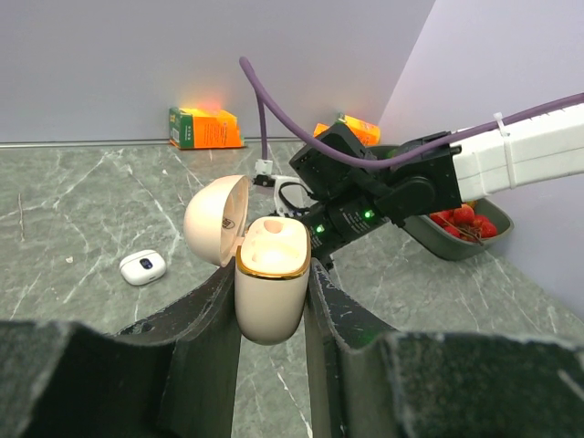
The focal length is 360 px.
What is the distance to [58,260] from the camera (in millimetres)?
451

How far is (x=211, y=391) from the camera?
81 mm

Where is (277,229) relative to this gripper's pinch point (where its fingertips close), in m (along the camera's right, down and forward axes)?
(0.001, -0.015, -0.011)

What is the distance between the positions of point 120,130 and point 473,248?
72.1cm

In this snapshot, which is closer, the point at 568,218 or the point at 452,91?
the point at 568,218

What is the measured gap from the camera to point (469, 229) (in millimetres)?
693

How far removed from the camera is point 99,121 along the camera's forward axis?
0.68m

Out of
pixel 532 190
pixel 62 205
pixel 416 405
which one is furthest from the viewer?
pixel 532 190

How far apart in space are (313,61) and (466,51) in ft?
1.17

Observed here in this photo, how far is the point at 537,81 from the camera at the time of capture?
0.71 metres

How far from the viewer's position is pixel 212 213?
10.2cm

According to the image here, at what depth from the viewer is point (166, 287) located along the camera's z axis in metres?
0.47

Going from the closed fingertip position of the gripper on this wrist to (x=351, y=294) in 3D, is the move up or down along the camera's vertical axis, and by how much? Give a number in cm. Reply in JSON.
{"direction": "down", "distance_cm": 9.5}

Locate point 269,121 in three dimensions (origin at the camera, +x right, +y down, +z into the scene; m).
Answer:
(-0.052, -0.246, 0.883)

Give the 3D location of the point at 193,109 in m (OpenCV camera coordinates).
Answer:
(-0.207, -0.240, 0.761)

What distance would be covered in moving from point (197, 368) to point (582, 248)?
0.86 meters

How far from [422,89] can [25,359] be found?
1.03m

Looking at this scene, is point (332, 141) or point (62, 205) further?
point (62, 205)

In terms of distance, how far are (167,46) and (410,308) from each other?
62.6cm

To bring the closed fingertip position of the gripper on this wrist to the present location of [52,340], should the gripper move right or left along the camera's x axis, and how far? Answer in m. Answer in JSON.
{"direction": "left", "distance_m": 0.017}

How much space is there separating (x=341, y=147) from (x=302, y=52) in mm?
530

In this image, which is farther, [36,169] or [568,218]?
[568,218]

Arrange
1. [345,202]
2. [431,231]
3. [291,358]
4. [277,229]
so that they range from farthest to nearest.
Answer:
[431,231]
[291,358]
[345,202]
[277,229]

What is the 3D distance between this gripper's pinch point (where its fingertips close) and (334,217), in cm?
25.4

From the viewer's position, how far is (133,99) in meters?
0.69

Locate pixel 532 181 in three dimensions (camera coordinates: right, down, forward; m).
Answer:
(0.217, -0.036, 0.317)

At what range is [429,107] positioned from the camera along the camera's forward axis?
0.92 metres
